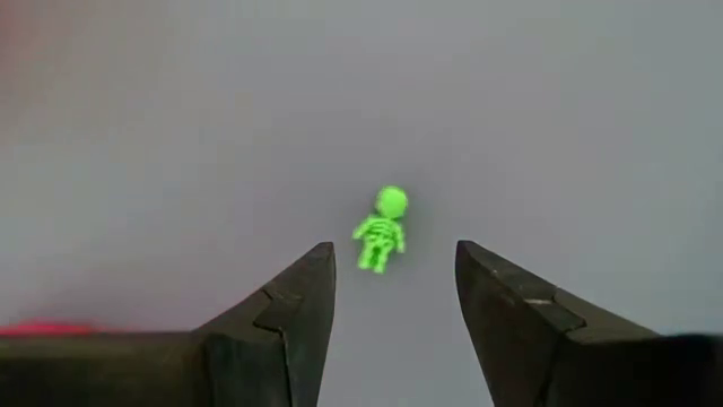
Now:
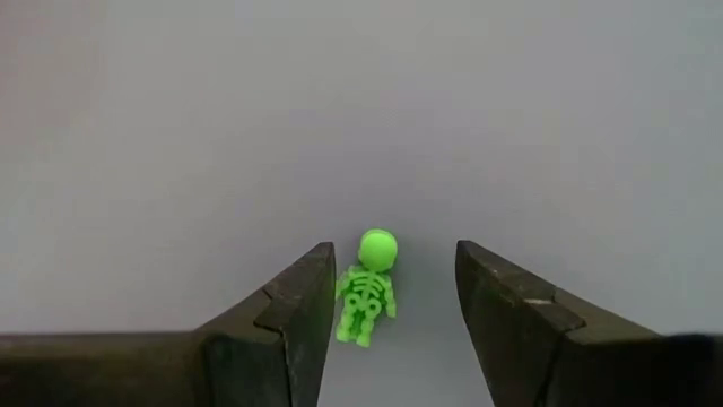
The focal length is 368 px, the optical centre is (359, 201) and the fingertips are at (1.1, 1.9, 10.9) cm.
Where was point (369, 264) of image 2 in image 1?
[385, 213]
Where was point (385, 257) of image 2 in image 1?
[398, 207]
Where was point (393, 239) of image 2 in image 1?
[405, 193]
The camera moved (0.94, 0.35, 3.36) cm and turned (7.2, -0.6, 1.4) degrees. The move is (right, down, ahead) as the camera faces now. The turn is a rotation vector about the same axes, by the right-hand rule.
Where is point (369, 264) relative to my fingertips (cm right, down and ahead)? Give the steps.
Same point in image 1: (385, 213)
Lens distortion: small
Without the rotation = (385, 213) rotated by (-7.2, 0.6, -1.4) degrees = (390, 259)
Disparity in x = 390 - 369 = 21 px
Pixels from centre = 390 - 359 = 31 px
Depth = (focal length * move right - pixels from centre * move ahead) / disparity = (368 * 0.94 - 31 * 3.36) / 21 = (345.92 - 104.16) / 21 = 241.76 / 21 = 11.5 cm
Right of the camera = (x - centre x) * depth / focal length = (369 - 359) * 11.5 / 368 = 0.3 cm
Down from the camera = (y - centre y) * depth / focal length = (264 - 201) * 11.5 / 368 = 2.0 cm
Offset = (right, down, depth) - fingertips = (0.3, 2.0, 11.5) - (1.1, 1.9, 10.9) = (-0.8, 0.1, 0.6) cm
Would the fingertips close on that exact spot? maybe
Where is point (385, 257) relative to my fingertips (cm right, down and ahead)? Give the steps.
Same point in image 1: (398, 207)
Lens distortion: small
Without the rotation = (398, 207) rotated by (-7.2, 0.6, -1.4) degrees = (403, 253)
Disparity in x = 403 - 385 = 18 px
Pixels from centre = 403 - 359 = 44 px
Depth = (focal length * move right - pixels from centre * move ahead) / disparity = (368 * 0.94 - 44 * 3.36) / 18 = (345.92 - 147.84) / 18 = 198.08 / 18 = 11.0 cm
Right of the camera = (x - centre x) * depth / focal length = (385 - 359) * 11.0 / 368 = 0.8 cm
Down from the camera = (y - centre y) * depth / focal length = (257 - 201) * 11.0 / 368 = 1.7 cm
Offset = (right, down, depth) - fingertips = (0.8, 1.7, 11.0) - (1.1, 1.9, 10.9) = (-0.3, -0.2, 0.1) cm
Would the fingertips close on that exact spot? yes
